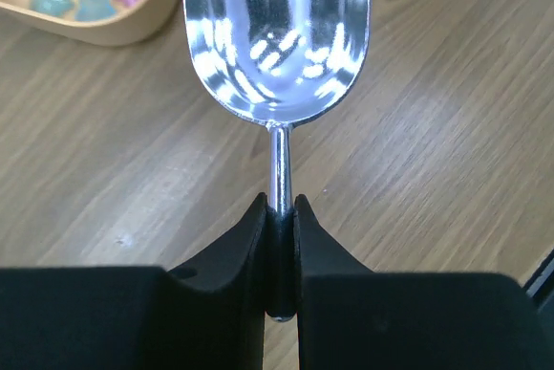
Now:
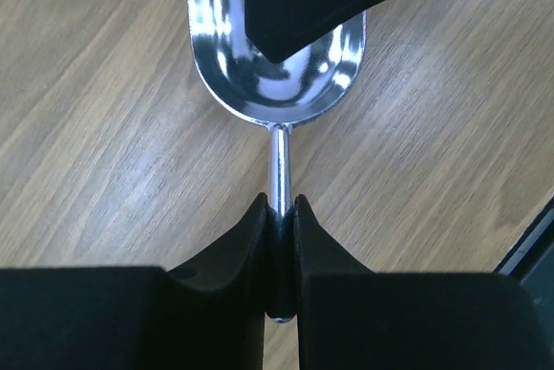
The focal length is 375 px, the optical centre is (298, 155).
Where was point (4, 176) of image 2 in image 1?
[96, 218]
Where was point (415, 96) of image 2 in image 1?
[429, 176]
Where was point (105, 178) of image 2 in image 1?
[176, 225]
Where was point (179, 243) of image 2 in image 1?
hidden
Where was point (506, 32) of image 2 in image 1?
[501, 131]
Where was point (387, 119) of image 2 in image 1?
[406, 193]
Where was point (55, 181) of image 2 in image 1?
[136, 225]
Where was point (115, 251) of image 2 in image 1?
hidden
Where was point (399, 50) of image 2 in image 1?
[418, 139]
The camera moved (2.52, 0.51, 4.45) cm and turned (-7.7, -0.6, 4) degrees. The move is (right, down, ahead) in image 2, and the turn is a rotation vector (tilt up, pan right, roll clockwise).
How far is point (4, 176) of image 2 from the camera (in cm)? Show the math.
In image 1: (96, 218)
Lens distortion: small
Without the rotation = (96, 218) rotated by (7.7, 0.6, -4) degrees = (107, 180)
Parallax in x = 107 - 4 = 103 px
Pixels from centre = 107 - 298 = -191 px
Depth = (focal length * move right - pixels from centre * move ahead) / parallax = (375 * 2.52 - (-191) * 4.45) / 103 = (945 - (-849.95)) / 103 = 1794.95 / 103 = 17.4 cm
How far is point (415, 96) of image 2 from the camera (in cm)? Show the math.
In image 1: (429, 176)
Lens distortion: small
Without the rotation = (429, 176) rotated by (7.7, 0.6, -4) degrees = (433, 116)
Parallax in y = 116 - 96 = 20 px
Pixels from centre = 116 - 155 = -39 px
Depth = (focal length * move down - pixels from centre * move ahead) / parallax = (375 * 0.51 - (-39) * 4.45) / 20 = (191.25 - (-173.55)) / 20 = 364.8 / 20 = 18.2 cm
